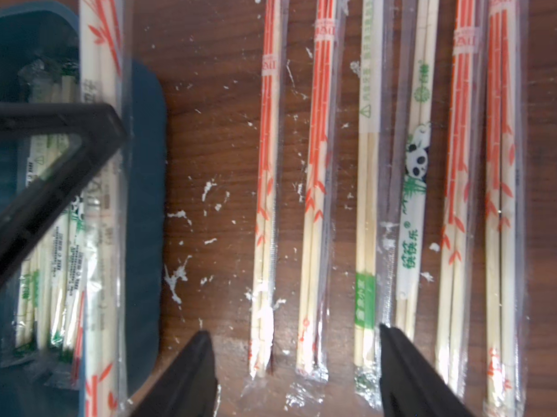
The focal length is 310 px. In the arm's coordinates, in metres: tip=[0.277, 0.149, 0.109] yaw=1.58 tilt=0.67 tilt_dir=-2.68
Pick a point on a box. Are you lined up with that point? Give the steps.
Box: at (146, 163)
Going straight down, the gripper lands at: (341, 288)
Error right in the image: about -0.123 m
Error up in the image: about 0.071 m
Image right, in the arm's axes = (cos(yaw), sin(yaw)) = (cos(1.58), sin(1.58)) = (-0.009, 1.000)
Image up, in the arm's axes = (-sin(yaw), cos(yaw)) = (-1.000, -0.009)
Move = error right * image right + error up * image up = -0.123 * (-0.009, 1.000) + 0.071 * (-1.000, -0.009) = (-0.070, -0.124) m
Target = tip + move = (0.277, 0.149) + (-0.070, -0.124) = (0.207, 0.025) m
Length of the move = sqrt((-0.070)^2 + (-0.124)^2) = 0.142 m
Lined up (within 0.02 m)? 0.142 >= 0.02, so no
